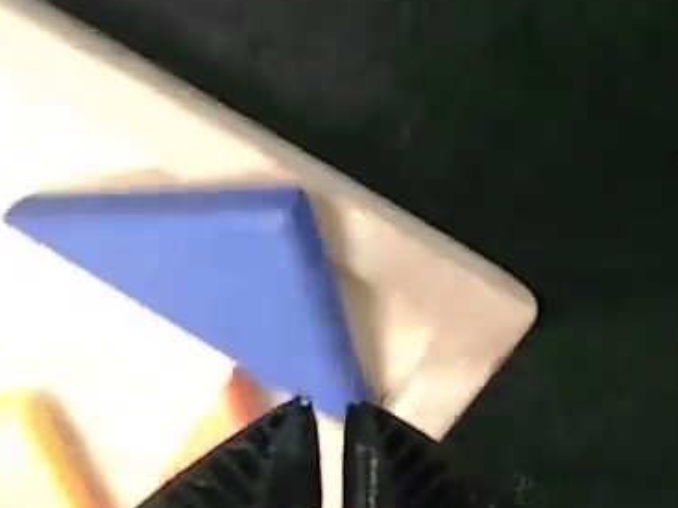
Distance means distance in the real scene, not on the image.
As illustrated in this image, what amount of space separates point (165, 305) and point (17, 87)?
0.04 m

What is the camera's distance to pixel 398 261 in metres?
0.13

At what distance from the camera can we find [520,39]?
0.387 ft

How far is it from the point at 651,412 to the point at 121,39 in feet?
0.34

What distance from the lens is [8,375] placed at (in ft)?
0.49

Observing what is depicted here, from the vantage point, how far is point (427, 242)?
0.13 meters

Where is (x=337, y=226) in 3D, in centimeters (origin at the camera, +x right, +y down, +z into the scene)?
(0.0, -0.4, 12.7)

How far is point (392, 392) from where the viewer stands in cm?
14.0

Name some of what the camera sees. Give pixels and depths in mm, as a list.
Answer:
- dark blue triangle (202, 272): 125 mm
- wooden tray (423, 270): 127 mm

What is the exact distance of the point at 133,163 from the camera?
13.1cm

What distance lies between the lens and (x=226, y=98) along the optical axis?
0.413ft

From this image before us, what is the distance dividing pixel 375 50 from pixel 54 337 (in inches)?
2.86

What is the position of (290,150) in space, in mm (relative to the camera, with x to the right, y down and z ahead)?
(-7, -15, 127)

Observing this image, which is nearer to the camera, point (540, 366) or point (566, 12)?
point (566, 12)

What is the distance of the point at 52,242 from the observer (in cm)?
12.9

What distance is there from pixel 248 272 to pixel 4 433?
0.06 meters

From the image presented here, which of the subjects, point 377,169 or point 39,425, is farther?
point 39,425
